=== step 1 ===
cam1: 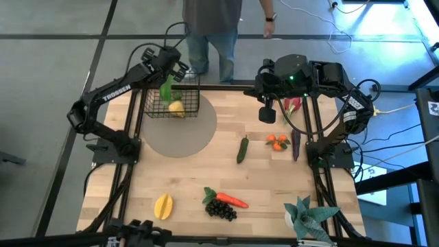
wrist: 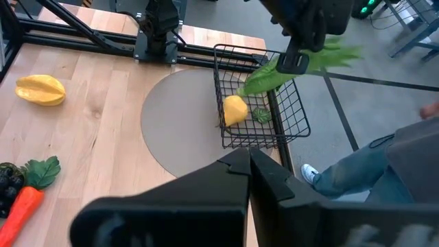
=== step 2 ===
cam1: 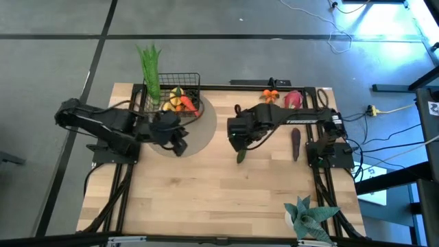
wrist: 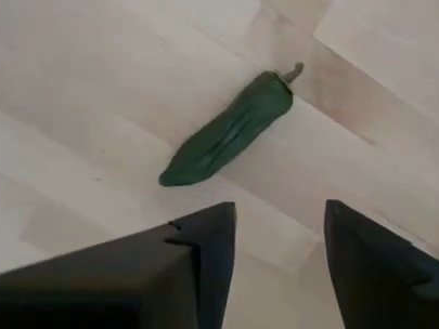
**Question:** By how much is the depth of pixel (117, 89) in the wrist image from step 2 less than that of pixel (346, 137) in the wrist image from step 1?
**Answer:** 1612 millimeters.

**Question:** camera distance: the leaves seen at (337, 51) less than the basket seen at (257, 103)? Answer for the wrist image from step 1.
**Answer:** Yes.

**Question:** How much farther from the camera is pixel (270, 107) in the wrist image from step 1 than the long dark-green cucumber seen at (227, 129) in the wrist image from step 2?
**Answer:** 433 millimeters.

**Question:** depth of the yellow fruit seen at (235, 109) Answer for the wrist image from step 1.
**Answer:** Around 590 millimeters.

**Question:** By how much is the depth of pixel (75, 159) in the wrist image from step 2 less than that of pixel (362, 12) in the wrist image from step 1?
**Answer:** 2687 millimeters.

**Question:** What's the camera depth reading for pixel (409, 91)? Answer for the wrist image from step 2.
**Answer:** Around 286 millimeters.

